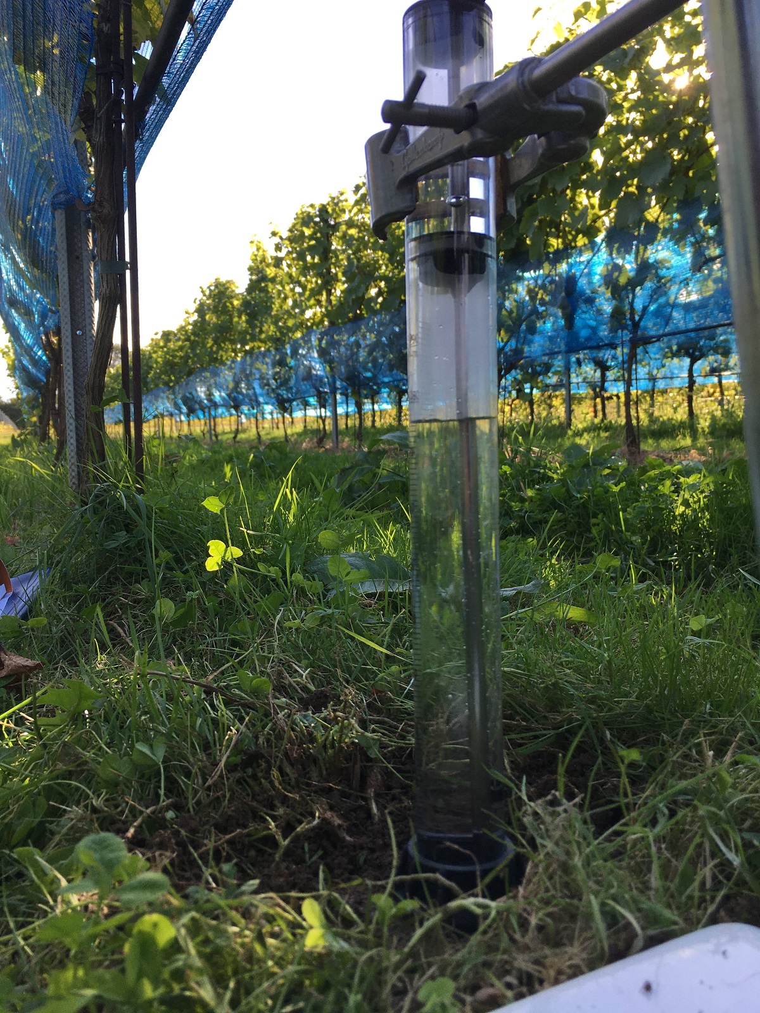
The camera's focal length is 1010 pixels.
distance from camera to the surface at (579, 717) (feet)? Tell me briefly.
That's 4.3 feet.
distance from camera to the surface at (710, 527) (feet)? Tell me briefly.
That's 7.4 feet.
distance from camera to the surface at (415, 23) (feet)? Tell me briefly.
That's 3.4 feet.
